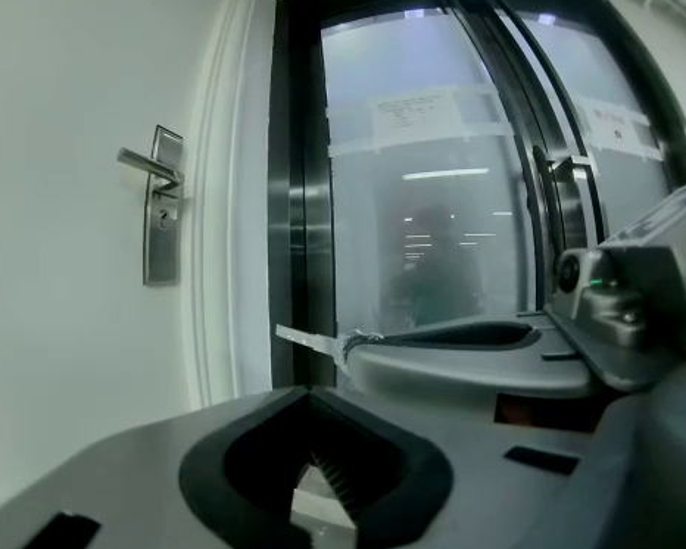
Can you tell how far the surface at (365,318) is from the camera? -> Somewhere near 72.9 centimetres.
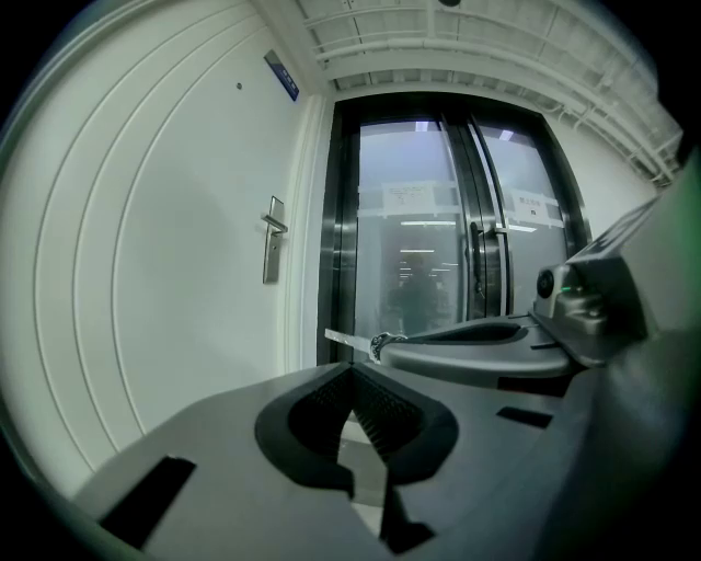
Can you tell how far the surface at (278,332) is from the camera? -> Somewhere near 61.0 centimetres.
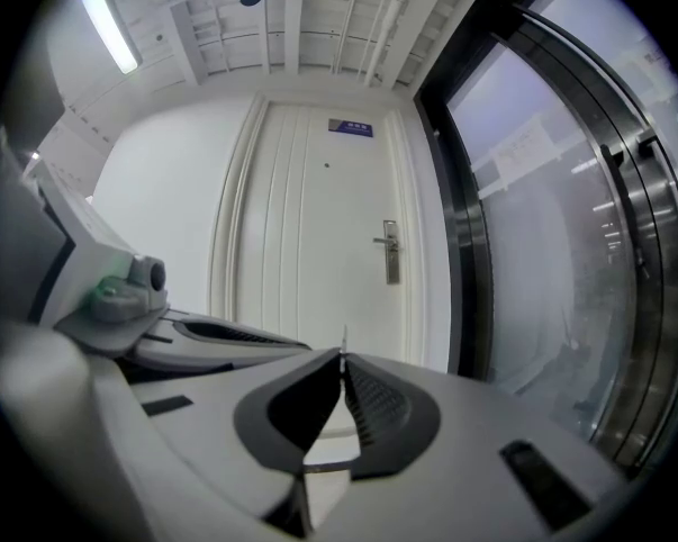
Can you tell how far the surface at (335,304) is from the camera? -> Somewhere near 77.1 centimetres.
